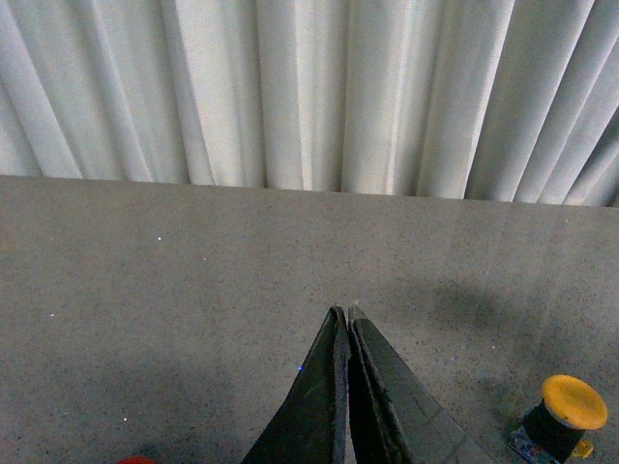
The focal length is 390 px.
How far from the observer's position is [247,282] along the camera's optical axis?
0.46 m

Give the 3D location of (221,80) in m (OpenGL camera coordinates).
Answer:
(-0.132, 0.237, -0.580)

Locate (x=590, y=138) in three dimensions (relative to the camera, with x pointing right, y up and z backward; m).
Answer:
(0.422, 0.149, -0.573)

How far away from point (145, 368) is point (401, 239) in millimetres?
363

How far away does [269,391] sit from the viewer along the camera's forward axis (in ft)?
1.11

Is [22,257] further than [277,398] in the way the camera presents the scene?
Yes

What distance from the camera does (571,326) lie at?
0.41 meters

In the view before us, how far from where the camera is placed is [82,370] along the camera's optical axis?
355 millimetres

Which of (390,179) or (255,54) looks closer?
(255,54)

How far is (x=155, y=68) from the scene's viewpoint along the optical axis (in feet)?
1.91

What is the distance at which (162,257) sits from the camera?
50.8cm

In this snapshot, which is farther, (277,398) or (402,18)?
(402,18)

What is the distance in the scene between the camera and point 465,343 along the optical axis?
0.39 m

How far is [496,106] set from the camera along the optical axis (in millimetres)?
580

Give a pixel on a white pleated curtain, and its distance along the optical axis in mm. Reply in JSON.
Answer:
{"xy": [310, 87], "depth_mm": 582}

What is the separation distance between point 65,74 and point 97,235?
0.26m

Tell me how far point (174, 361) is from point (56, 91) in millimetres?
505

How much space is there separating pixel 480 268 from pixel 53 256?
55.9 centimetres
